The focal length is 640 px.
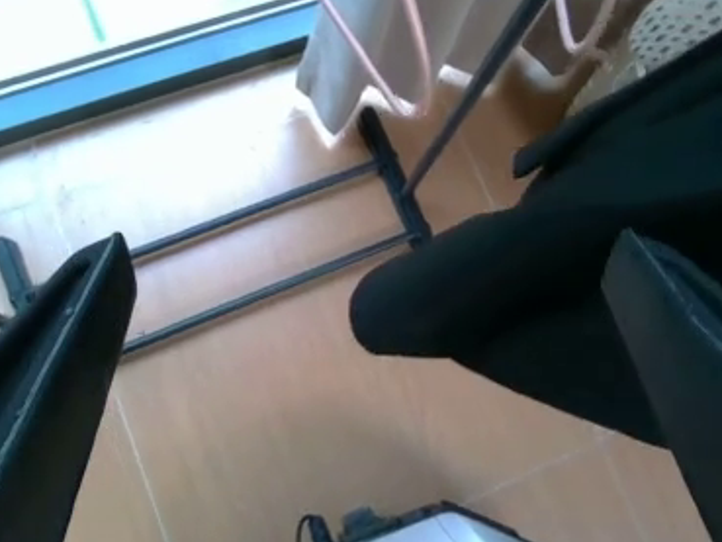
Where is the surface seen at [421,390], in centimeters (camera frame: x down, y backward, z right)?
(22.6, -121.4, 11.4)

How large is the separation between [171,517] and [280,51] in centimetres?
92.5

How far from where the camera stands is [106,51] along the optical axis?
4.022ft

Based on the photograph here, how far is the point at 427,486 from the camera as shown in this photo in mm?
1176

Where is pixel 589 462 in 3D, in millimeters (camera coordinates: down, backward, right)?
(373, -1252, 444)

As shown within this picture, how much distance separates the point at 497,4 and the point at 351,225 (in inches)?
18.54

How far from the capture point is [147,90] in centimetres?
123.5

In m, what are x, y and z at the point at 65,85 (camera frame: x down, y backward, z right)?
(-0.360, -1.201, -0.570)

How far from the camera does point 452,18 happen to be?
3.438ft

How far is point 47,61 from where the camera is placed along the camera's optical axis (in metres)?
1.200

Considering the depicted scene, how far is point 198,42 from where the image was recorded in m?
1.267

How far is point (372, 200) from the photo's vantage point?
128.2 cm

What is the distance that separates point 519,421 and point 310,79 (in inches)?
30.17

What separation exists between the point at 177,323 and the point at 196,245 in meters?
0.156

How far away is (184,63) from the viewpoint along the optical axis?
124.3 centimetres

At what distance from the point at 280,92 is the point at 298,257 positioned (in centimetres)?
35.2

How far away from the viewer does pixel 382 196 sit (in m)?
1.286

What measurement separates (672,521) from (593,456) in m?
0.203
